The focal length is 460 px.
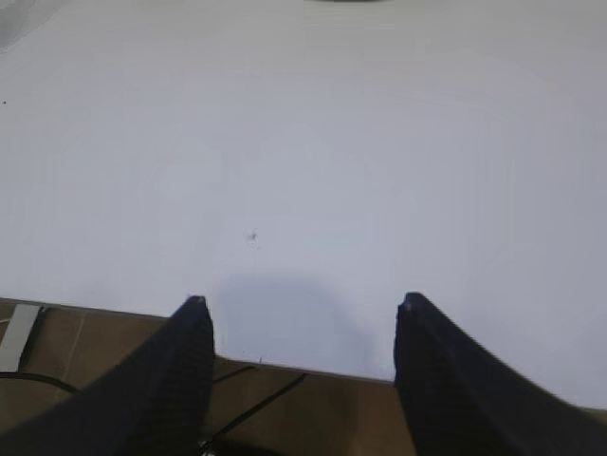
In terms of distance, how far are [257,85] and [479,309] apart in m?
0.286

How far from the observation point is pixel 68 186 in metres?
0.426

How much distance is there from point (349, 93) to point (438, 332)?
373 millimetres

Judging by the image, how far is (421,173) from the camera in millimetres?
397

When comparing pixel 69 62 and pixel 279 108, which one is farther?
pixel 69 62

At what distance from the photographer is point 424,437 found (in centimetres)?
9.8

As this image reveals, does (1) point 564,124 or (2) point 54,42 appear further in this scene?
(2) point 54,42

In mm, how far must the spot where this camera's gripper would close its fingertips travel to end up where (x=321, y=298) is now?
241

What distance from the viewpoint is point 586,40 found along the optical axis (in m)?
0.440

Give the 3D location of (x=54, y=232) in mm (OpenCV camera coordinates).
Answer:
(-218, 19, 406)

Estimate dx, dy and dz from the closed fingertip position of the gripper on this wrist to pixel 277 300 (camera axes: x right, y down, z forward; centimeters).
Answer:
(-2.1, 4.5, 24.0)

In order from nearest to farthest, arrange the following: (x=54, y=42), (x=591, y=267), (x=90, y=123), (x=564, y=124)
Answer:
1. (x=591, y=267)
2. (x=564, y=124)
3. (x=90, y=123)
4. (x=54, y=42)

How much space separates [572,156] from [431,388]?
1.200 ft

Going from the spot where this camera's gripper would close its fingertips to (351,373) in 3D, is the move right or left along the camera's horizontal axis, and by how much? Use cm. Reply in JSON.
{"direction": "right", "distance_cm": 3.4}

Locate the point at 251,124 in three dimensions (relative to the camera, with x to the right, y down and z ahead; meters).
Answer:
(-0.051, -0.080, 0.437)

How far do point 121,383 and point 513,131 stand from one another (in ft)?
1.315

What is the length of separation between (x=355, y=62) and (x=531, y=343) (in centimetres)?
29.2

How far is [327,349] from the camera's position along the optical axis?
13.42 inches

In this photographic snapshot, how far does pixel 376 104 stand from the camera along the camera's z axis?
1.421ft

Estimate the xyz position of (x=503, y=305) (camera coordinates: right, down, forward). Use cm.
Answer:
(14.4, 7.0, 34.3)

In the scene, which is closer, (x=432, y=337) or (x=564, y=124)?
(x=432, y=337)

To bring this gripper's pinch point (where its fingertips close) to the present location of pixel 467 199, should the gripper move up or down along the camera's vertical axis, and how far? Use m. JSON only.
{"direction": "up", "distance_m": 0.034}

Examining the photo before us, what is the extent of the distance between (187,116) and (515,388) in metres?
0.418

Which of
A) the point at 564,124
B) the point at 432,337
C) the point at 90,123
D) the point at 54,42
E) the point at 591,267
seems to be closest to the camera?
the point at 432,337

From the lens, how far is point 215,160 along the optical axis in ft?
1.390

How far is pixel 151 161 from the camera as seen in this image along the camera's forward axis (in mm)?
430

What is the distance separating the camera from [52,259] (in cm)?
39.5
